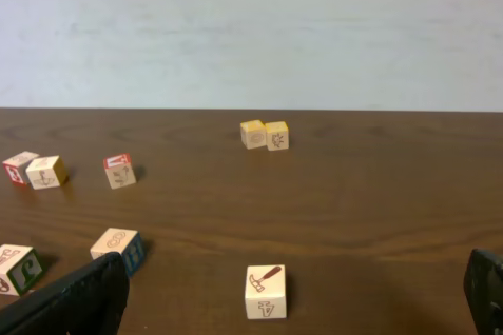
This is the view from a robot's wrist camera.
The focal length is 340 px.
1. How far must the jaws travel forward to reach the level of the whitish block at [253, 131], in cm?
Roughly 37.9 cm ahead of the tips.
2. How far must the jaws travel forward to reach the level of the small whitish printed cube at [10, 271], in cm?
Roughly 13.6 cm ahead of the tips.
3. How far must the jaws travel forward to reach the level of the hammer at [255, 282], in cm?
Roughly 12.3 cm ahead of the tips.
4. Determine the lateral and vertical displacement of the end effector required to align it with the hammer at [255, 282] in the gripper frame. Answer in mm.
The alignment correction needed for the hammer at [255, 282] in the end effector's frame is 26 mm left and 123 mm down.
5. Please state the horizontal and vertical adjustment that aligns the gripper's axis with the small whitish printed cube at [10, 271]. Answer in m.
Move 0.226 m left and 0.127 m down.
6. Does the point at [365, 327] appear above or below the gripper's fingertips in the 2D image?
The point at [365, 327] appears below the gripper's fingertips in the 2D image.
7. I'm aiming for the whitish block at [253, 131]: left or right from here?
Left, as far as I can tell.
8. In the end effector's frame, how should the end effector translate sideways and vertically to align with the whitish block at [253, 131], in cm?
It's 5.2 cm left and 9.7 cm down in the gripper's frame.
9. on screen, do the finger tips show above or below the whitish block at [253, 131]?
In the photo, the finger tips are below the whitish block at [253, 131].
